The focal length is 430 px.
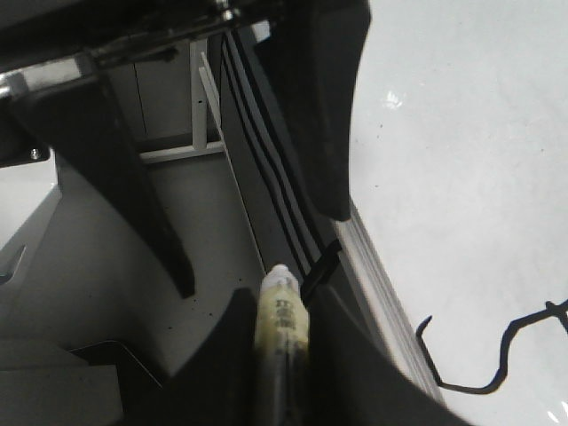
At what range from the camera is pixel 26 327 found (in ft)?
3.577

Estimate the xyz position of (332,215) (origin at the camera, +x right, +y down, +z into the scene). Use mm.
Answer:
(16, 4, 150)

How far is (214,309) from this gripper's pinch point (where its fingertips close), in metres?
1.100

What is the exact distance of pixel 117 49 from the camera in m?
0.112

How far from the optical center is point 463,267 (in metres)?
0.253

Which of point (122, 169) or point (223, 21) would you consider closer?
point (122, 169)

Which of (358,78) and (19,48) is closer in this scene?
(19,48)

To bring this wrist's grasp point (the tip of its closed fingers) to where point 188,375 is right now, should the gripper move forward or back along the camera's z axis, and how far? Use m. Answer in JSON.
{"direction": "back", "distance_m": 0.043}

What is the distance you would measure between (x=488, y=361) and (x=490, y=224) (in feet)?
0.244

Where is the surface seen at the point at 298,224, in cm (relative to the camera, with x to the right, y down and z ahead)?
(1.3, 2.4, 49.1)

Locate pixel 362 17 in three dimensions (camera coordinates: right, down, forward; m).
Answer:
(0.022, -0.054, 0.127)

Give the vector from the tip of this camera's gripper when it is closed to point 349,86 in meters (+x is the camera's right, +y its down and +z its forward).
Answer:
(0.018, -0.068, 0.016)

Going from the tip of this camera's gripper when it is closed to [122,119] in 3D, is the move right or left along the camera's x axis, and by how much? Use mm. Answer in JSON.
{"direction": "left", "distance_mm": 42}

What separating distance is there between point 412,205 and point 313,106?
163 millimetres

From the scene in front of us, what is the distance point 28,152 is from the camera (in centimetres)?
38.8

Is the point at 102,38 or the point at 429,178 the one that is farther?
the point at 429,178

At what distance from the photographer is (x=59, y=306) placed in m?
1.122

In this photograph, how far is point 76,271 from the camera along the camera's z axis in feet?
3.831

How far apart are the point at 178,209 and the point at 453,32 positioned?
43.43 inches

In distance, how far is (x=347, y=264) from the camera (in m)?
0.297

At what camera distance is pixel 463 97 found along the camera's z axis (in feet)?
0.889

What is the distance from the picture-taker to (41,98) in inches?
3.88

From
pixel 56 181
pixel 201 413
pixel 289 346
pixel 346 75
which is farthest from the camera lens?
pixel 56 181

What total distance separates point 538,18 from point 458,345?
7.64 inches

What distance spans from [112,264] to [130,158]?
46.22 inches

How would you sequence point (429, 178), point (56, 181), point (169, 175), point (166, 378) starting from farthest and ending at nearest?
point (169, 175), point (166, 378), point (56, 181), point (429, 178)

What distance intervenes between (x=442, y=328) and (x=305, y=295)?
312mm
